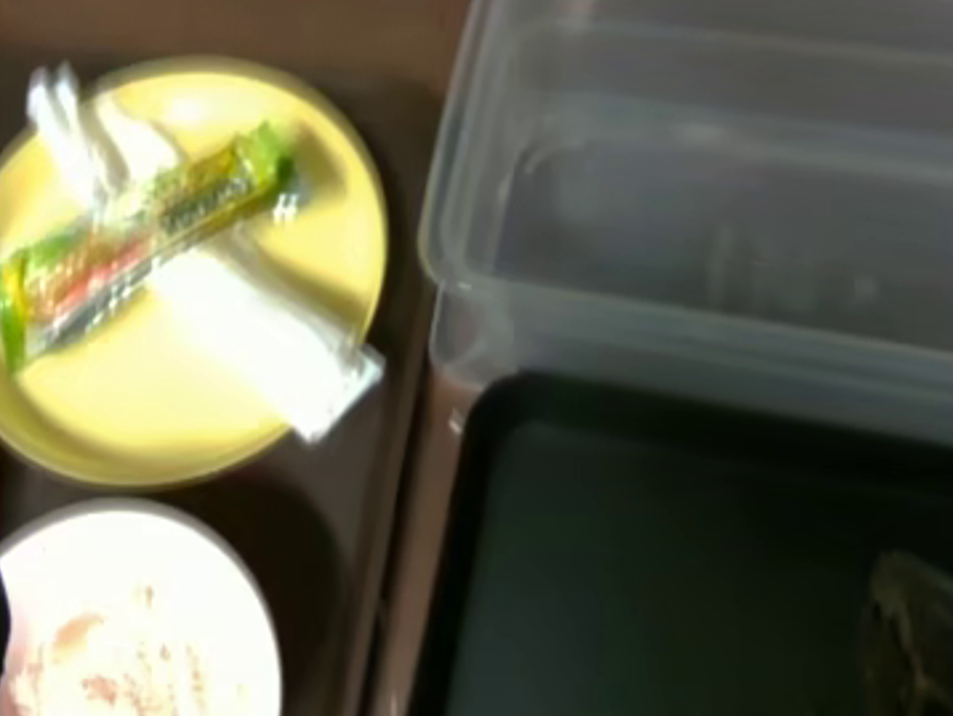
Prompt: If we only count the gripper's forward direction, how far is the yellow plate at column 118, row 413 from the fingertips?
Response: Moving straight along its axis, the tool tip reaches the level of the yellow plate after 23.0 centimetres.

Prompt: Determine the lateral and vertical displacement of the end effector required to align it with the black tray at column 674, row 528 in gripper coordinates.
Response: Aligning the claw with the black tray at column 674, row 528 in the gripper's own frame takes 9.4 centimetres to the right and 13.7 centimetres down.

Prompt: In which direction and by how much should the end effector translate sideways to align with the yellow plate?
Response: The left-right offset of the yellow plate with respect to the end effector is 12.5 centimetres to the left.

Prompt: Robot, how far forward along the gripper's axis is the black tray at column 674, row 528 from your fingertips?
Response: The remaining forward travel before the fingers are even with the black tray at column 674, row 528 is 18.7 centimetres.

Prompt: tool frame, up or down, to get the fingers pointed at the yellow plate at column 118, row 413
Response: To aim directly at the yellow plate at column 118, row 413, the end effector must shift, in its own frame, down.

